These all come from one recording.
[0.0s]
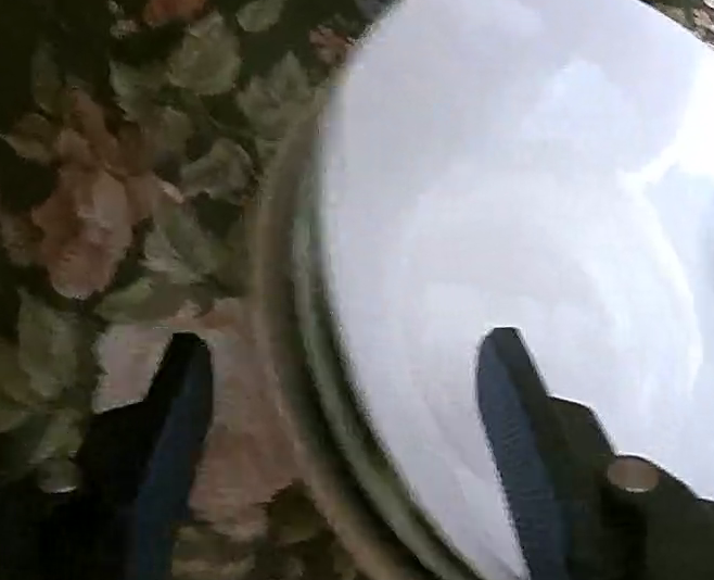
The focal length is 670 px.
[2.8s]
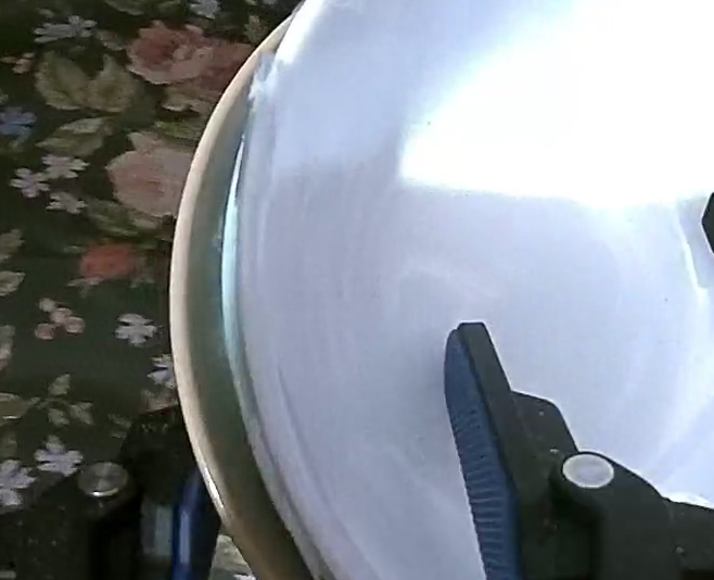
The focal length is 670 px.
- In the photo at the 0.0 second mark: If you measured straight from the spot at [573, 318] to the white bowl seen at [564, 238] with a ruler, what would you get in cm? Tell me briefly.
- approx 2.0 cm
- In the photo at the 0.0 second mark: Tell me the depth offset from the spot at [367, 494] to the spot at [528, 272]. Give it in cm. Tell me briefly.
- 5.5 cm more distance.
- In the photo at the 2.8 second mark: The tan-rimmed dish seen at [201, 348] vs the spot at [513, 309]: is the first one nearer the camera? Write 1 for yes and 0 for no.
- 1
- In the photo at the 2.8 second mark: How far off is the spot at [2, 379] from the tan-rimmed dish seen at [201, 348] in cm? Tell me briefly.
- Estimated: 13.2 cm.
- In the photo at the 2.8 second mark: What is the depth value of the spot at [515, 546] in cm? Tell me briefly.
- 7.4 cm from the camera.
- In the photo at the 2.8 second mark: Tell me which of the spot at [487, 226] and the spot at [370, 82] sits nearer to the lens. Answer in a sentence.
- Pretty sure it's the spot at [370, 82].
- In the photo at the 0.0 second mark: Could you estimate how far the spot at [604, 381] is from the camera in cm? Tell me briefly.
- Around 15.0 cm.
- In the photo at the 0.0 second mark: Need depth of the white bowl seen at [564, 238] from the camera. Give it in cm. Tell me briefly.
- Roughly 15.6 cm from the viewpoint.
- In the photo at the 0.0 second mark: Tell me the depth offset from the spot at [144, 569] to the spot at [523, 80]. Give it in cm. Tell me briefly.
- 6.9 cm behind.
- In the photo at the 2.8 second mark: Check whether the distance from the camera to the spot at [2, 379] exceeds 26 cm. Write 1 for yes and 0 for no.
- 0
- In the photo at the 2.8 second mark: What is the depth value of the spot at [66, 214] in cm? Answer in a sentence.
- I'd say 22.2 cm.
